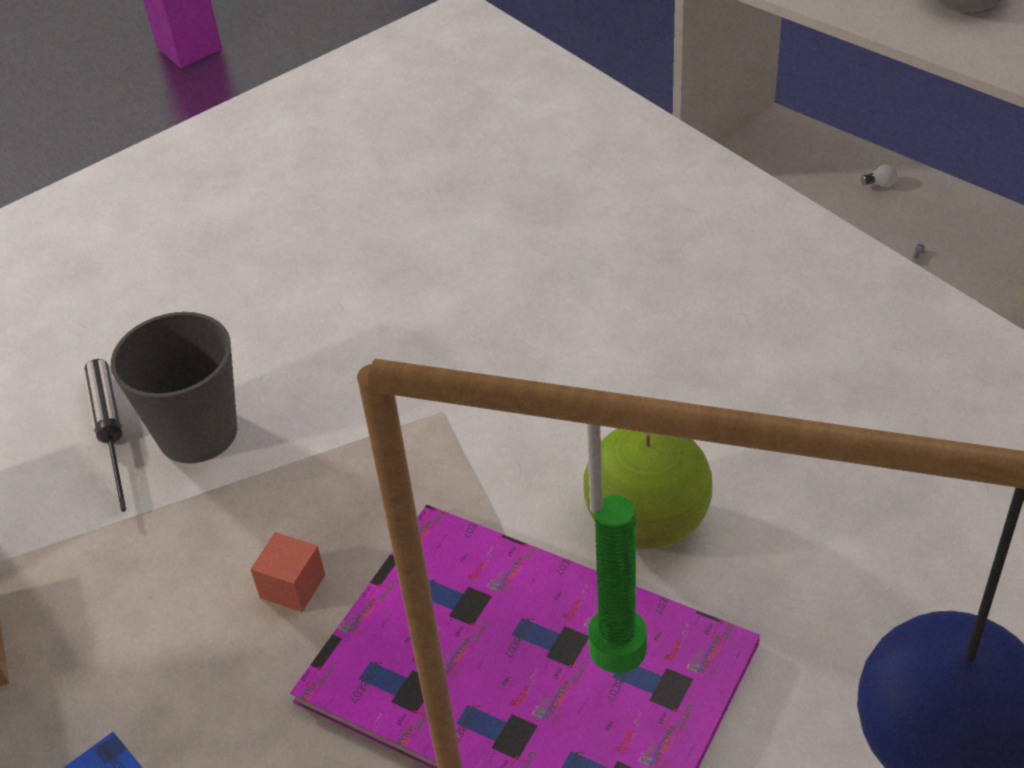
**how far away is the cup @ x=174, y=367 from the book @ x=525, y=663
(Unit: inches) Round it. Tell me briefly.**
Somewhere around 14 inches.

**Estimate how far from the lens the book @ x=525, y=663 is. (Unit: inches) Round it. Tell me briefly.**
That's 34 inches.

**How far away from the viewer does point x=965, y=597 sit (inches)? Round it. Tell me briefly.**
About 35 inches.

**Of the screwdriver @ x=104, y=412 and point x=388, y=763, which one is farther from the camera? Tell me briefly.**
The farther one is the screwdriver @ x=104, y=412.

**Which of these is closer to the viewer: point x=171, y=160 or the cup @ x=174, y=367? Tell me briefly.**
I'd say the cup @ x=174, y=367.

